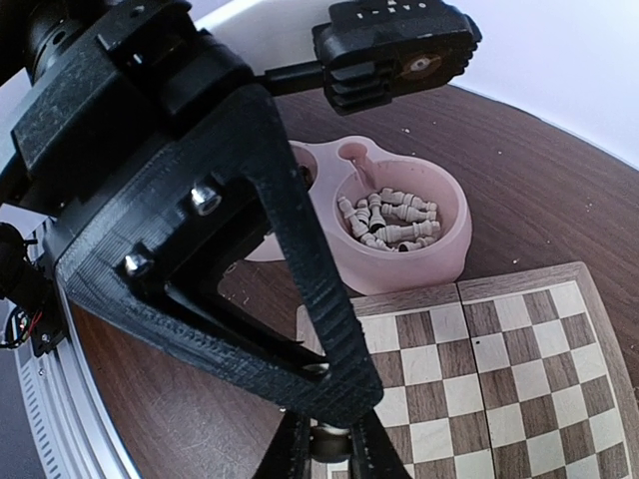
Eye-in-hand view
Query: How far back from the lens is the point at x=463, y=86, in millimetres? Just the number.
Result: 543
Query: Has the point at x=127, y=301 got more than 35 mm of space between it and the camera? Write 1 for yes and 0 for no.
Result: 1
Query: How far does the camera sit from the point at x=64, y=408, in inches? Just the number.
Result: 10.9
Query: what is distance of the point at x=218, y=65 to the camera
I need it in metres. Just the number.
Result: 0.062
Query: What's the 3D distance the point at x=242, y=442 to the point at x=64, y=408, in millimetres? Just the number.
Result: 233
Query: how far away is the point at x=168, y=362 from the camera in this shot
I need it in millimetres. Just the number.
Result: 305
